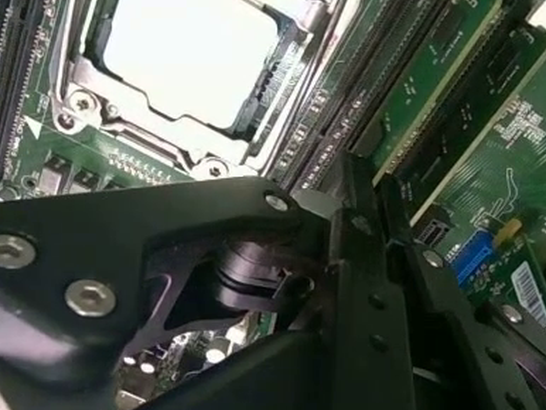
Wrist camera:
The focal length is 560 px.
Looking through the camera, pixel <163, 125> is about 182 mm away.
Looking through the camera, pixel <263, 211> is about 112 mm away.
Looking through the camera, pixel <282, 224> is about 113 mm away.
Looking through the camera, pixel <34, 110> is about 192 mm away.
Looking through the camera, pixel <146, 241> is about 87 mm away.
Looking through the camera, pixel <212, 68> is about 168 mm away.
